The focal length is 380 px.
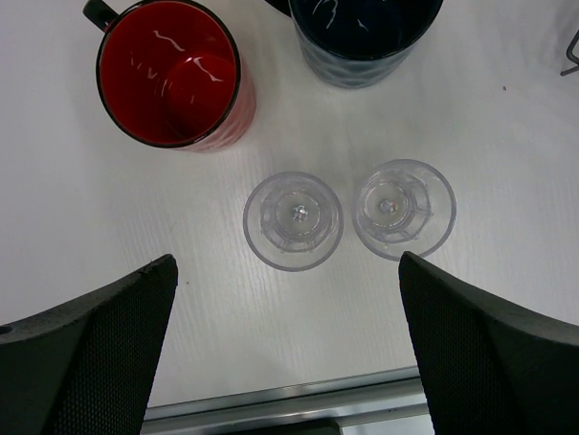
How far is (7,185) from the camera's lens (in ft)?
1.06

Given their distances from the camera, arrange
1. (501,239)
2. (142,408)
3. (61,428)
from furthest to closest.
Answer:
(501,239) → (142,408) → (61,428)

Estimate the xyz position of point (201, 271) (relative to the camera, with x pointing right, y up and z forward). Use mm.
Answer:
(-74, -46, 317)

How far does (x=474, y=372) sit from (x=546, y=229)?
0.850ft

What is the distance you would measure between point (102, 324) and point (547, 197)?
1.046ft

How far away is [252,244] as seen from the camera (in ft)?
1.01

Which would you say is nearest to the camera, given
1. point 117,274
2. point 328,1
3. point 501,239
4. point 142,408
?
point 142,408

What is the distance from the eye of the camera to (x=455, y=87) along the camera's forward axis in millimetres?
287

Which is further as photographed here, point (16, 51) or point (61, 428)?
point (16, 51)

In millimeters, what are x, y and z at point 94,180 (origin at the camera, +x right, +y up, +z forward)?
(-166, 31, 317)

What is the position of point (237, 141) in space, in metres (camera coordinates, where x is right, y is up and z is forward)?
(-0.042, 0.062, 0.304)

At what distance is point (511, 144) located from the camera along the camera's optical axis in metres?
0.29

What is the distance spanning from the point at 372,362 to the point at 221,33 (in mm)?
271

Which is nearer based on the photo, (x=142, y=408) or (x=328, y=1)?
(x=142, y=408)

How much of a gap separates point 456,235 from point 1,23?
416 millimetres

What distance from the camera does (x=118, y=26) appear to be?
0.722 ft

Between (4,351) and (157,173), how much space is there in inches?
10.44

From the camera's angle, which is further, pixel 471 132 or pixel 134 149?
pixel 134 149

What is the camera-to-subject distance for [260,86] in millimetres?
299

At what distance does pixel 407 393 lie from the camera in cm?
31.1

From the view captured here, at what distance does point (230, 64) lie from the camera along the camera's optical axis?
0.938 ft

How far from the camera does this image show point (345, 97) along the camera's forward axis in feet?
0.97

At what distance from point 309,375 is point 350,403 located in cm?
4.2
